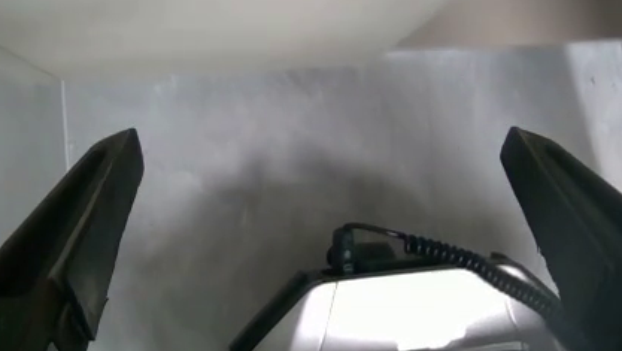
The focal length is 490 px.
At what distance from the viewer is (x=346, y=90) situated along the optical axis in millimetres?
735

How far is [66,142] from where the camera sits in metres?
0.65

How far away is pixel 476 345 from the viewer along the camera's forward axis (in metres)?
0.53

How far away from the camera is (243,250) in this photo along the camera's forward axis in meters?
0.71

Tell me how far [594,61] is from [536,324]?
49.3 centimetres

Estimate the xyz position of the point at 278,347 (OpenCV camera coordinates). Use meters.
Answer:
(-0.035, 0.177, 0.502)

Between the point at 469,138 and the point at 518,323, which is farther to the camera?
the point at 469,138

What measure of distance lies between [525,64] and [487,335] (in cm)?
45.6

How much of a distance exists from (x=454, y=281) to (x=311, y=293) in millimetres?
150

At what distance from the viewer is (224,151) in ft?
2.30

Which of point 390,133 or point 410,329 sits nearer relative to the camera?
point 410,329

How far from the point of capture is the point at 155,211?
68.5 centimetres

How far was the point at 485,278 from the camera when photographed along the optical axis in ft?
1.68

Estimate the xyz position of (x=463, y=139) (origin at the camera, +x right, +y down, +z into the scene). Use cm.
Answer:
(23.6, -5.6, 76.8)

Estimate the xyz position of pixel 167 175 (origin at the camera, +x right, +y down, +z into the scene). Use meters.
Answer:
(-0.206, 0.000, 0.686)

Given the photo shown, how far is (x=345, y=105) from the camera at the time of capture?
732 millimetres

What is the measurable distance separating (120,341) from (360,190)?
41.3cm

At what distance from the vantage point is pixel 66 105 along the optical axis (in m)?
0.65

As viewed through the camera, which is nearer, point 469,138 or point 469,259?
point 469,259

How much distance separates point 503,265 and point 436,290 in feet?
0.25

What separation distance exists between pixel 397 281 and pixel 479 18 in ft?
1.13
